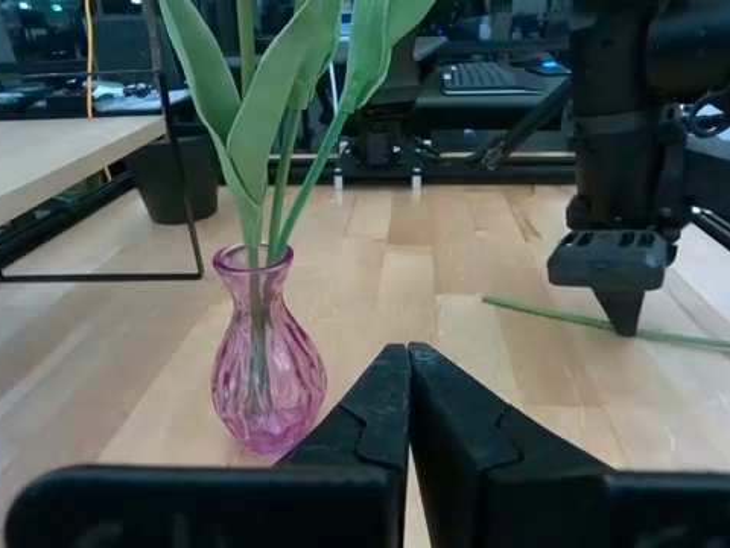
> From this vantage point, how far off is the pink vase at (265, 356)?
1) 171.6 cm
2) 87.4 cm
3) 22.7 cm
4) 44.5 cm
3)
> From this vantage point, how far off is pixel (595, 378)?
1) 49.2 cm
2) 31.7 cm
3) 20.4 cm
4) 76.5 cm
2)
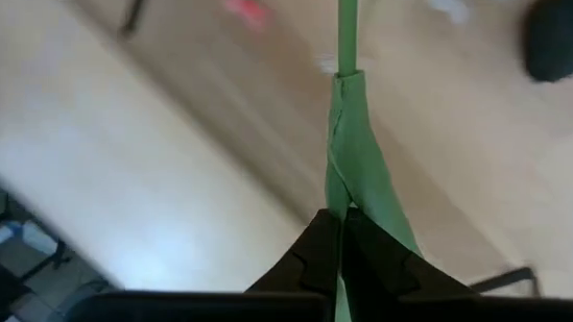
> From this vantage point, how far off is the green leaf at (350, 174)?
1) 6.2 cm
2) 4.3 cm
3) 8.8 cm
3)
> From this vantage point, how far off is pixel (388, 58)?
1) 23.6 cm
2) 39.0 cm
1)
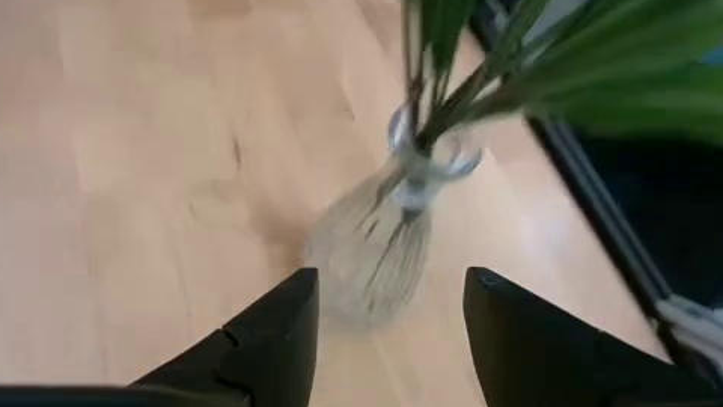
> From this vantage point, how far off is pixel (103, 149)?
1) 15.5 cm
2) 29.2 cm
2)
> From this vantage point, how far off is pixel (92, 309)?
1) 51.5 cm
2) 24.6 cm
2)
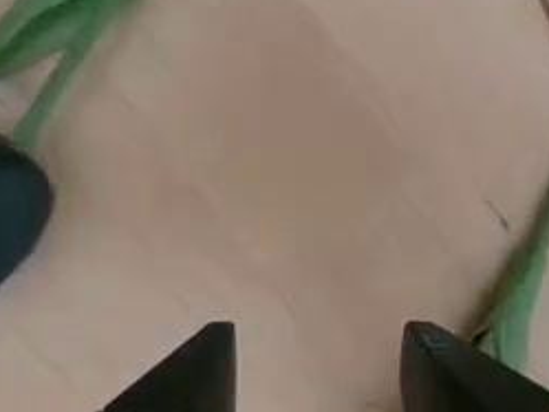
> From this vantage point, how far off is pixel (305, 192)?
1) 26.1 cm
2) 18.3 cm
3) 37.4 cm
2)
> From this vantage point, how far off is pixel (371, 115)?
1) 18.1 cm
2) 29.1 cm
1)
